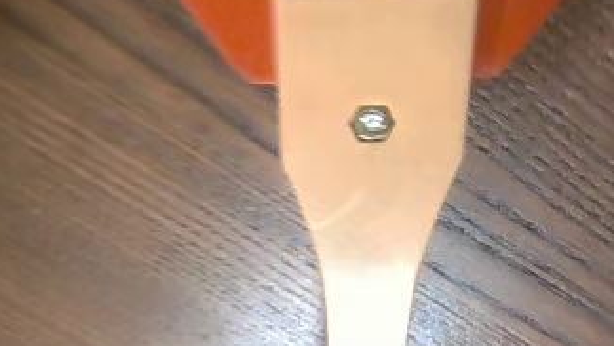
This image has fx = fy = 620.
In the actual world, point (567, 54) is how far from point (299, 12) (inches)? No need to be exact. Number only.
2
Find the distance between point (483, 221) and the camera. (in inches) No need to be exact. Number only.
6
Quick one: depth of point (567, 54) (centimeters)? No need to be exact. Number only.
13
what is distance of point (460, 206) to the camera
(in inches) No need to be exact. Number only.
6
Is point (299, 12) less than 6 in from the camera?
yes
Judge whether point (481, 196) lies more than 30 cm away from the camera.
no
